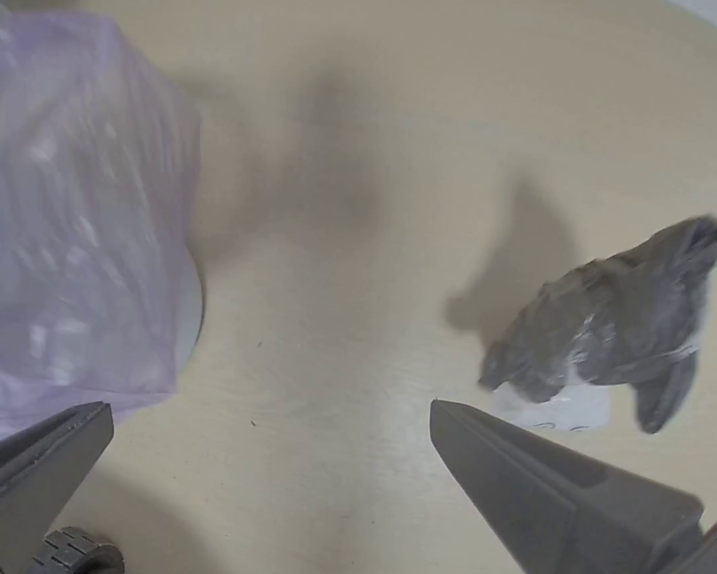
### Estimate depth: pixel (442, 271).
30 cm

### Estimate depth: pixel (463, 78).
30 cm

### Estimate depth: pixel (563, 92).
29 cm

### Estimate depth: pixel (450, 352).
29 cm

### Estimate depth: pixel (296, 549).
29 cm

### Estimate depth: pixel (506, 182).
29 cm

